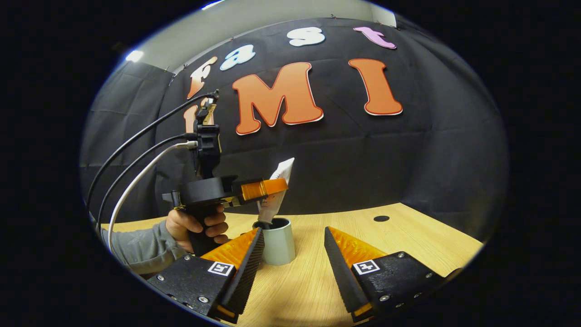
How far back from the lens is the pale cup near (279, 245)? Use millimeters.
222mm
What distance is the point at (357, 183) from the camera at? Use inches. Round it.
19in
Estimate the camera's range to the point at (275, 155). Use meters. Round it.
0.52m
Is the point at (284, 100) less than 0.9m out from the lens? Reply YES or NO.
YES
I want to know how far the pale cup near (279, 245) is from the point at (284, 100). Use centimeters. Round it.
49cm
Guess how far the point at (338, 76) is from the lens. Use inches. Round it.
16in
